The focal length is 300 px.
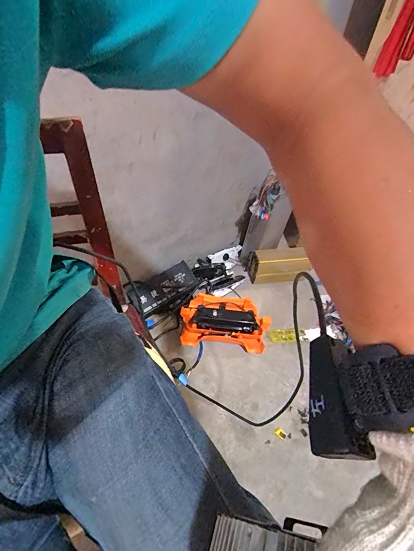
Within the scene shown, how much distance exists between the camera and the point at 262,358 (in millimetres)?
902

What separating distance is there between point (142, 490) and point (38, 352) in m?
0.147

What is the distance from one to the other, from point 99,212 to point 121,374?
0.949 feet

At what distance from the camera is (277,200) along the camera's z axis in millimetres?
1001

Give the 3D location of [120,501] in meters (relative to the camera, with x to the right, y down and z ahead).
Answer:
(-0.069, 0.181, 0.238)

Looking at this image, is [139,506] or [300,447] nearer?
[139,506]

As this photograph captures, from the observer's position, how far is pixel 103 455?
24.9cm

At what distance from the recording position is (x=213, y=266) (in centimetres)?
110.9

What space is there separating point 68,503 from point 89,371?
11.7cm

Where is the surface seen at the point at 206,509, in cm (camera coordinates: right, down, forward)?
(0.0, 18.7, 23.8)

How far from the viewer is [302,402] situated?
0.811 meters

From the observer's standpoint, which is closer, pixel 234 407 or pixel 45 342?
pixel 45 342

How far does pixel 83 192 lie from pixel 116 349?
0.275m

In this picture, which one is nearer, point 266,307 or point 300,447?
point 300,447

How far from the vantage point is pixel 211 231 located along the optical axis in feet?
3.494

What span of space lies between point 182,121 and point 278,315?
653 millimetres

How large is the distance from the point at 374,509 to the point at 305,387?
2.555 ft

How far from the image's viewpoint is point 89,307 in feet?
1.074

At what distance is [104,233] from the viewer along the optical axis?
1.608 ft

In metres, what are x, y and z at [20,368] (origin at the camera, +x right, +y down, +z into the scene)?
(-0.159, 0.079, 0.254)

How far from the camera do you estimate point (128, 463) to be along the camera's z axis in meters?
0.248

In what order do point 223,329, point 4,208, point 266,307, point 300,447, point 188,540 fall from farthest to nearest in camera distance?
point 266,307 → point 223,329 → point 300,447 → point 188,540 → point 4,208

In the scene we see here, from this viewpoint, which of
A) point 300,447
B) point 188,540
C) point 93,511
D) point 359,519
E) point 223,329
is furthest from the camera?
point 223,329
